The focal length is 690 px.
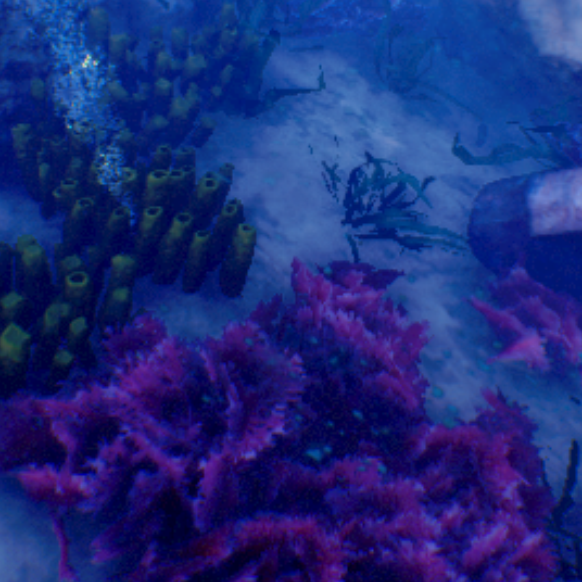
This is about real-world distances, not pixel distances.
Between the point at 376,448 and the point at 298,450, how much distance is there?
0.47 meters

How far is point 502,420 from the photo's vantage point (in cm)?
514

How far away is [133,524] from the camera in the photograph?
3.76 metres

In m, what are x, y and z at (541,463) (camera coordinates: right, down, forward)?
(1.81, 1.18, 5.22)

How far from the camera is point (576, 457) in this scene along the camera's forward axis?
17.4ft

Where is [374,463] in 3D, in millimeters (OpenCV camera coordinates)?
(481, 914, 4128)

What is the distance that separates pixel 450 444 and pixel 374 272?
5.77ft

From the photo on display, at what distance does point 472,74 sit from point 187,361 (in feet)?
21.9

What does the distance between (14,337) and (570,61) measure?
18.4 feet

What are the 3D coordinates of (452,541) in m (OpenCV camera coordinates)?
(0.85, 1.24, 3.86)

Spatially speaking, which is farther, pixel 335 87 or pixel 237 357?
pixel 335 87

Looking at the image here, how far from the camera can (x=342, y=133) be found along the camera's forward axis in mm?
7312

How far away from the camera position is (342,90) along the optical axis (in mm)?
7842

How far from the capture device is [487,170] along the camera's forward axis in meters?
7.85

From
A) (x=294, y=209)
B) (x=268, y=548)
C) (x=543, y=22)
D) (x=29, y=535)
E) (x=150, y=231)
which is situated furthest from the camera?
(x=543, y=22)

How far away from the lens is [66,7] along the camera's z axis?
6.55m

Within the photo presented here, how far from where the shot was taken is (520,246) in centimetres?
632

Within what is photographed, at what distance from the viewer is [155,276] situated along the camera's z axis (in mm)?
5204

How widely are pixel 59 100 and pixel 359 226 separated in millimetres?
2831

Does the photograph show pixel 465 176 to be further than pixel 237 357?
Yes

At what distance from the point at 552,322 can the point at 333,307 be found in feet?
6.70

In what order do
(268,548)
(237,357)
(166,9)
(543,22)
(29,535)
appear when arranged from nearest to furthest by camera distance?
(268,548)
(29,535)
(237,357)
(543,22)
(166,9)

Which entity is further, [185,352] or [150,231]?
[150,231]
